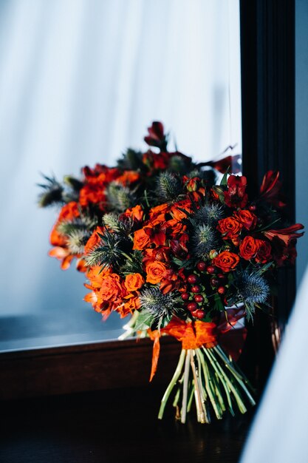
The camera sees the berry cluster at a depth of 78.2 cm.
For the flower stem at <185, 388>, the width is 0.6 cm.
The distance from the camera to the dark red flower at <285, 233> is 79.1 cm.
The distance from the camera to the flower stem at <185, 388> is 88.2 cm.
